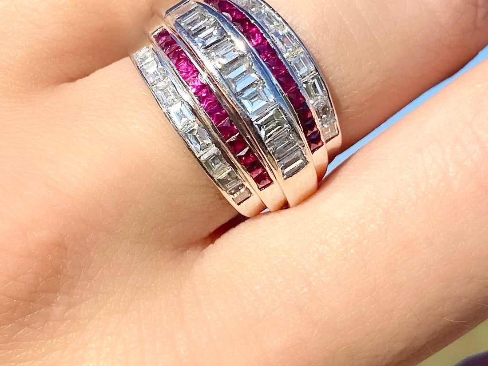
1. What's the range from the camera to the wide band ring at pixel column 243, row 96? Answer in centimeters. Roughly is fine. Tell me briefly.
Around 11 centimetres.
